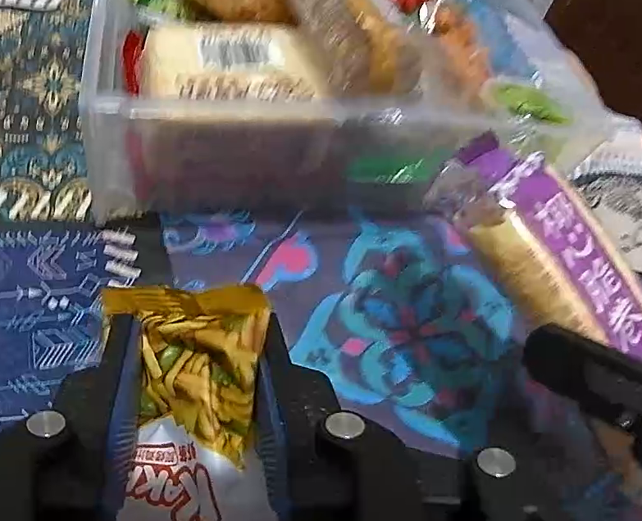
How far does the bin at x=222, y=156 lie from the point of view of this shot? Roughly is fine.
7 inches.
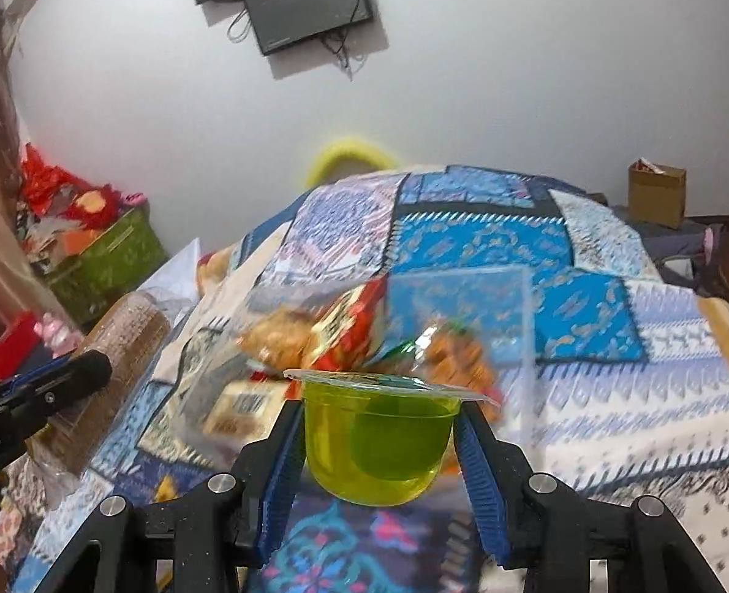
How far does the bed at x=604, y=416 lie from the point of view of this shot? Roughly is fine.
8 inches.
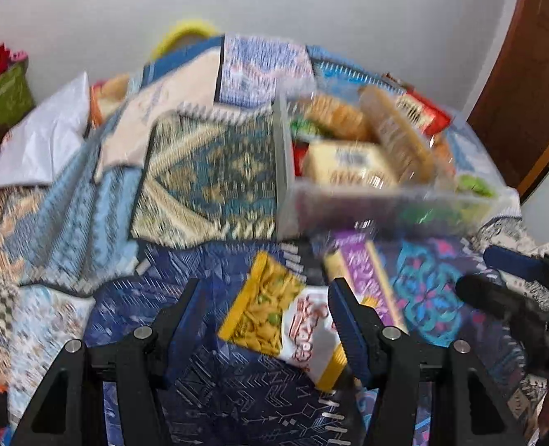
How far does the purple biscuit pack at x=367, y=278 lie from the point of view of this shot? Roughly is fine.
7 inches.
